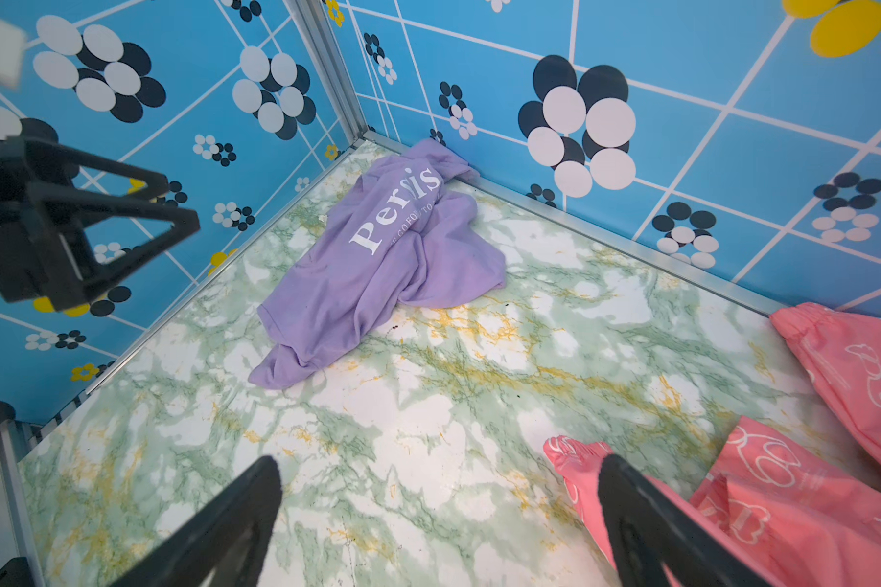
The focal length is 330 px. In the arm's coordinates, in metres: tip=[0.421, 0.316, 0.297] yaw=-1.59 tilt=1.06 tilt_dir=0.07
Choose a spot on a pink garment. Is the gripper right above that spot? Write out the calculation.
Pink garment: at (823, 349)
Where the gripper would land: (478, 504)
Offset right in the picture ≈ 0.331 m
Offset up in the picture ≈ 0.108 m
Picture right, in the arm's axes = (cos(yaw), sin(yaw)) = (cos(-1.59), sin(-1.59)) = (-0.019, -1.000)
Picture up, in the arm's axes = (-sin(yaw), cos(yaw)) = (1.000, -0.019)
Move = offset right × picture right + offset up × picture up = 0.331 × (-0.019, -1.000) + 0.108 × (1.000, -0.019) = (0.102, -0.333) m
Goal = tip + move = (0.421, 0.316) + (0.102, -0.333) = (0.523, -0.017) m
Length of the move = √(0.102² + (-0.333)²) = 0.348 m
Lined up (within 0.02 m)? 0.348 ≥ 0.02, so no
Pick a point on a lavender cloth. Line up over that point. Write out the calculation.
Lavender cloth: at (396, 249)
Where the gripper would land: (478, 504)
Offset right in the picture ≈ -0.081 m
Offset up in the picture ≈ 0.264 m
Picture right, in the arm's axes = (cos(yaw), sin(yaw)) = (cos(-1.59), sin(-1.59)) = (-0.019, -1.000)
Picture up, in the arm's axes = (-sin(yaw), cos(yaw)) = (1.000, -0.019)
Move = offset right × picture right + offset up × picture up = -0.081 × (-0.019, -1.000) + 0.264 × (1.000, -0.019) = (0.266, 0.076) m
Goal = tip + move = (0.421, 0.316) + (0.266, 0.076) = (0.687, 0.392) m
Length of the move = √(0.266² + 0.076²) = 0.277 m
Lined up before moving (within 0.02 m)? 0.277 ≥ 0.02, so no
